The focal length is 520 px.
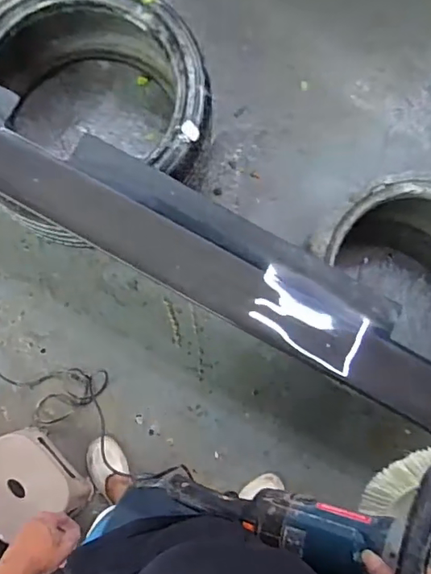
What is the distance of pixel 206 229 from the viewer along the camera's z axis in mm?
1426

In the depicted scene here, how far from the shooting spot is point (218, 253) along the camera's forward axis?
143.9cm

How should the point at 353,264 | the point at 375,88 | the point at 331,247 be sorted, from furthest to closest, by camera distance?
1. the point at 375,88
2. the point at 353,264
3. the point at 331,247

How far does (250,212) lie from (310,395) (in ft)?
2.00

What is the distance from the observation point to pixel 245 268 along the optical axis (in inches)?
56.08

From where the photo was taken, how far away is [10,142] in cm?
137.9

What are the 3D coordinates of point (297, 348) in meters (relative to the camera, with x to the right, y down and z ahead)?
(0.225, 0.176, 1.414)

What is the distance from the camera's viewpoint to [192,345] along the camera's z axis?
1507 mm

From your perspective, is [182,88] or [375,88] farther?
[375,88]

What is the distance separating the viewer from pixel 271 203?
170.3 cm

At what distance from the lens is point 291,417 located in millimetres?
1438

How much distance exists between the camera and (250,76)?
1755mm

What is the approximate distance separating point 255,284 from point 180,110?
0.49 metres

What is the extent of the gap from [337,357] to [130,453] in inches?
24.96

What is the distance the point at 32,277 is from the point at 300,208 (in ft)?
2.78

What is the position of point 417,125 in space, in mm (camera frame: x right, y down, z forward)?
(620, -476, 1736)

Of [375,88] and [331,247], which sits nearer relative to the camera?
[331,247]

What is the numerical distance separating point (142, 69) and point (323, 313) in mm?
990

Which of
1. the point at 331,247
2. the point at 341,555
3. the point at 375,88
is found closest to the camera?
the point at 341,555

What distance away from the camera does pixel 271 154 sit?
1.74 meters

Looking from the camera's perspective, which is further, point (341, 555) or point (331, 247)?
point (331, 247)

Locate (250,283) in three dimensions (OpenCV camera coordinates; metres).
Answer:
(0.094, 0.001, 1.438)

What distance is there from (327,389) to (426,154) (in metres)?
0.81
